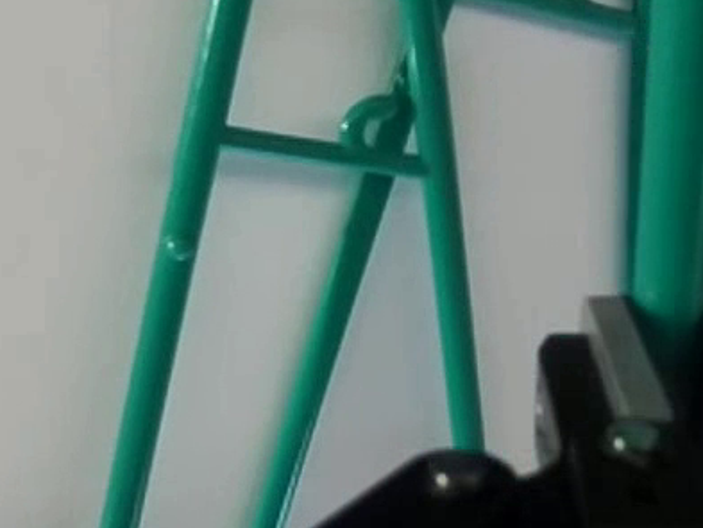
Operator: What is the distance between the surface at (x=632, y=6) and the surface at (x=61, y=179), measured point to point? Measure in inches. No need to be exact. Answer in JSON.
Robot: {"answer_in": 6}
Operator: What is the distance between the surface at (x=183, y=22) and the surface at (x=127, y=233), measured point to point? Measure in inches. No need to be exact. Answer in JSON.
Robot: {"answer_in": 2}
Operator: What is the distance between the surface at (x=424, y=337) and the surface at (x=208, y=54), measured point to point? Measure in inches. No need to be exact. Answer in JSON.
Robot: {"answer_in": 4}
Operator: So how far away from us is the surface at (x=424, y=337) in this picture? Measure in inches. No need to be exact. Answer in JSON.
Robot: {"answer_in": 13}
